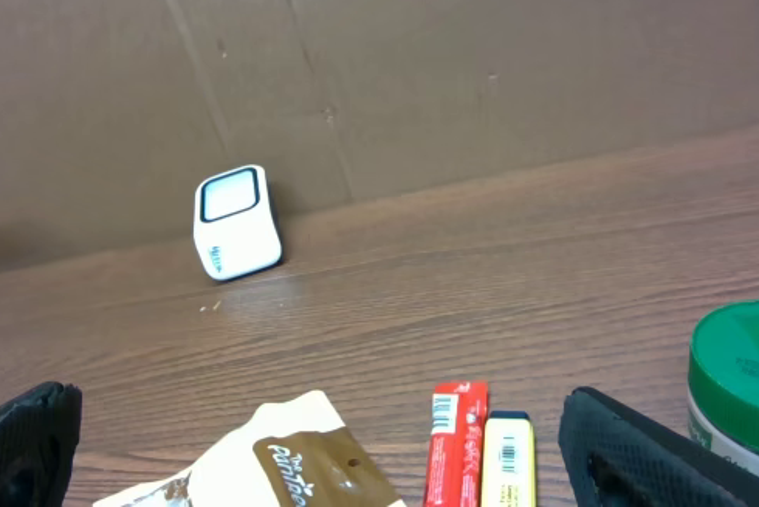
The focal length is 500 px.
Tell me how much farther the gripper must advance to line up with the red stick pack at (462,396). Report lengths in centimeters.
16.5
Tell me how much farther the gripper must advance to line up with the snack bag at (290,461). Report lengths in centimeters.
13.4
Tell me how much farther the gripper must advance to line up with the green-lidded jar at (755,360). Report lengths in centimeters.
7.4
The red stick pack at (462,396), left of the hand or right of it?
right
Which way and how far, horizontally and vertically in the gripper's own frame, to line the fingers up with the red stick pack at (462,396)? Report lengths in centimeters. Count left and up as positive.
(-8.4, -15.1)
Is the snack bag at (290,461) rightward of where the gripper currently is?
Nope.
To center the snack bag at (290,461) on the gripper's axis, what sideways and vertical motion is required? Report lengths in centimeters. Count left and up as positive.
(1.9, -17.1)
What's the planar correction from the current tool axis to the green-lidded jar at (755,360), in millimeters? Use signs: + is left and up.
(-157, -49)
